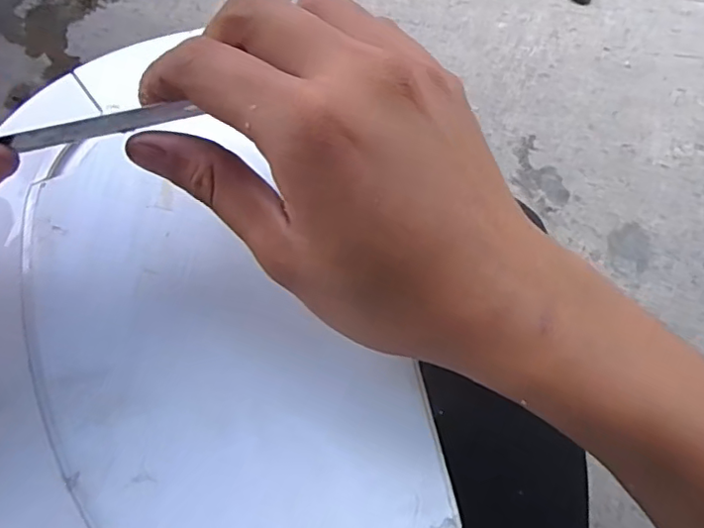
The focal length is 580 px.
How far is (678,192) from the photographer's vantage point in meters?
1.09

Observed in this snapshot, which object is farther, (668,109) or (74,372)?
(668,109)

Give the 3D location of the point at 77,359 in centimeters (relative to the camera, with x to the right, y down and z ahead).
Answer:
(-10.8, 3.7, 22.9)

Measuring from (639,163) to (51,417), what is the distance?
3.729 feet

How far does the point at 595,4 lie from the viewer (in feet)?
4.00

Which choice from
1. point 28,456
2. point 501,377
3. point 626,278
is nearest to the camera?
point 501,377

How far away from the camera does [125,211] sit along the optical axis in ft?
0.81

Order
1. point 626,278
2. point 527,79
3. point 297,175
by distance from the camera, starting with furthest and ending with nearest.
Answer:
point 527,79 → point 626,278 → point 297,175

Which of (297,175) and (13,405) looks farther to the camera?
(13,405)

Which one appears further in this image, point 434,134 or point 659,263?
point 659,263

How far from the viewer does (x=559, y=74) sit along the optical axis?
1.16 m

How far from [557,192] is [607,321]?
3.125 ft

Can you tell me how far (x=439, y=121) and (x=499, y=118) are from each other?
39.99 inches

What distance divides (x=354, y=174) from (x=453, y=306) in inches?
1.98

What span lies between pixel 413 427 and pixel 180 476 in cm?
8.8

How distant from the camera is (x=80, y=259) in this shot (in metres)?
0.24

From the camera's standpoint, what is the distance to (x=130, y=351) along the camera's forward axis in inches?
9.09

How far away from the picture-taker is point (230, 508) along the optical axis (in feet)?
0.70

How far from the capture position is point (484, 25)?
3.912 feet

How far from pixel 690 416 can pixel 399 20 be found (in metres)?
1.13

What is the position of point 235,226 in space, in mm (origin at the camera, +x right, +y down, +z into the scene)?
(-39, -13, 191)

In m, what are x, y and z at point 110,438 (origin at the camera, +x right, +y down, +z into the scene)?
(-0.091, 0.065, 0.222)

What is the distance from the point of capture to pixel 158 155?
19.0 cm
